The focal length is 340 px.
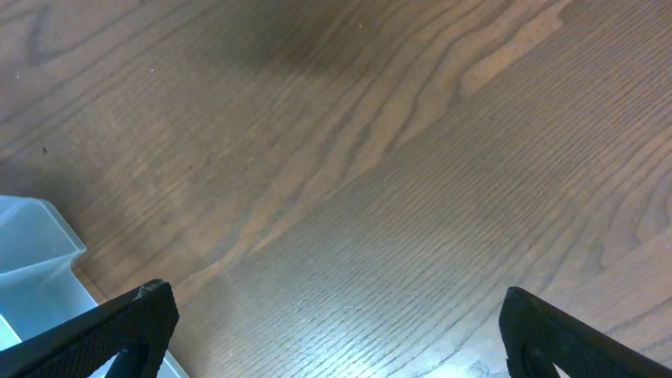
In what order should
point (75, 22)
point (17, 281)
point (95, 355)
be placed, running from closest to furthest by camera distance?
point (95, 355)
point (17, 281)
point (75, 22)

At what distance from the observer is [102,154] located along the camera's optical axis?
298 millimetres

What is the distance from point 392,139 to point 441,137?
4.1 cm

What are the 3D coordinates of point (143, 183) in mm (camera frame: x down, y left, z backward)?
(-4, 166, -296)

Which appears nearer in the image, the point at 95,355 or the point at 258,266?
the point at 95,355

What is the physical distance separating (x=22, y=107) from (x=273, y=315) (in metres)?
0.291

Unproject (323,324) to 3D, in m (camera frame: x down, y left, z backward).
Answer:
(0.116, 0.008, -0.286)

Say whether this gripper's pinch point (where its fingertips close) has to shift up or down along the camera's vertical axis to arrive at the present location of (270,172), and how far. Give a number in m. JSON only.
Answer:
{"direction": "up", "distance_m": 0.047}

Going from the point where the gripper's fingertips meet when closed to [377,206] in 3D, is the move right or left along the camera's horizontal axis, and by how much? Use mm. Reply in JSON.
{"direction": "right", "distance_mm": 37}

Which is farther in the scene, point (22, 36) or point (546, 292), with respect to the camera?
point (22, 36)

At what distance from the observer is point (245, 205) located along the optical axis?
0.291 m

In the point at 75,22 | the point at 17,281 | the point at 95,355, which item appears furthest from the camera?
the point at 75,22

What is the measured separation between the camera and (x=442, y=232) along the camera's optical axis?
0.282 meters

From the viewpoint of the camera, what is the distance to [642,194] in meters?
0.273

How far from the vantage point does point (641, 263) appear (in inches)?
10.74

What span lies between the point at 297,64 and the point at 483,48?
15.6 cm

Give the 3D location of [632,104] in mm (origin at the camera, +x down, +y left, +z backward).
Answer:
(-68, -244, -274)

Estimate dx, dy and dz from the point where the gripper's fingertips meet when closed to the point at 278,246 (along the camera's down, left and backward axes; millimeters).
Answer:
(15, 46, -194)

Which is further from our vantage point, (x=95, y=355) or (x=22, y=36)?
(x=22, y=36)

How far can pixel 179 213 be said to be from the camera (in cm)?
29.4

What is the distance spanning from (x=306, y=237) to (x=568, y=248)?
21.6 centimetres

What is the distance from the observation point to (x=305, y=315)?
0.943 ft

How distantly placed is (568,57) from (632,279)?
0.188m

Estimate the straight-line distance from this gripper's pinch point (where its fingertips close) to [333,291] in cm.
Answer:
19.8

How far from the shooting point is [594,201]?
0.275 metres

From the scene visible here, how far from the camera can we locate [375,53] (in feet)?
0.939

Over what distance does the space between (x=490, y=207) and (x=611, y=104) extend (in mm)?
129
